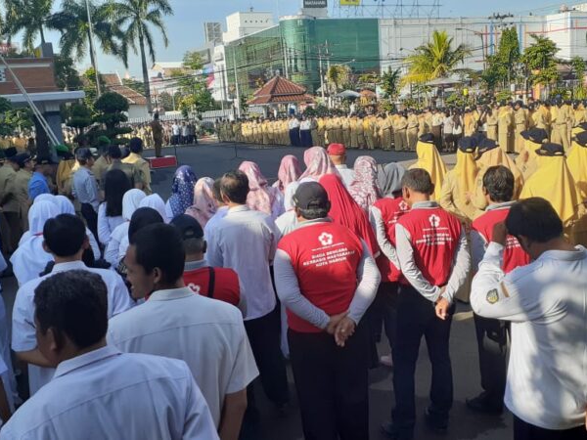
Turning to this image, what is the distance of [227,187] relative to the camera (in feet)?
13.7

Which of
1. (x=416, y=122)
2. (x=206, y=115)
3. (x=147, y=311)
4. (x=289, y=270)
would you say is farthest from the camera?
(x=206, y=115)

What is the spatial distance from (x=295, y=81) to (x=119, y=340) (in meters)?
74.8

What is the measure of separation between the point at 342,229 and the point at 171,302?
1.31 metres

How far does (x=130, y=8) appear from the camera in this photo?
3669cm

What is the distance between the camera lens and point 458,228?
3.97 meters

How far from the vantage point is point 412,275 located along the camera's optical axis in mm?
3809

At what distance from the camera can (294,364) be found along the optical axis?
3.49 meters

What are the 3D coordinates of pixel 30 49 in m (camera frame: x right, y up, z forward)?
(-14.68, 9.54, 33.91)

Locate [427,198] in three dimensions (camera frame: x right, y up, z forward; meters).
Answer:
(0.89, 0.14, 4.03)

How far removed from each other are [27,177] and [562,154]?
754cm

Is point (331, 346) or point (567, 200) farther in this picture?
point (567, 200)

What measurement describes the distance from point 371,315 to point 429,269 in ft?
4.46

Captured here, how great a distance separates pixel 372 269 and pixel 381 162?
17071 mm

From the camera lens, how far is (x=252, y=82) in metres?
76.6

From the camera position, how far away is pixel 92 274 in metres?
1.94

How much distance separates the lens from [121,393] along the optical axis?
1.70m

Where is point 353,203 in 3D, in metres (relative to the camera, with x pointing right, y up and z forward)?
(0.48, 0.13, 4.85)

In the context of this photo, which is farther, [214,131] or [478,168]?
[214,131]

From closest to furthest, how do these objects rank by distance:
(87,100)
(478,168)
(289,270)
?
(289,270) < (478,168) < (87,100)

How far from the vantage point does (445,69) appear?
32906mm

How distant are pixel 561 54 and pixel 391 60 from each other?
21.3m

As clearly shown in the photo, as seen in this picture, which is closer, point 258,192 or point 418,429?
point 418,429
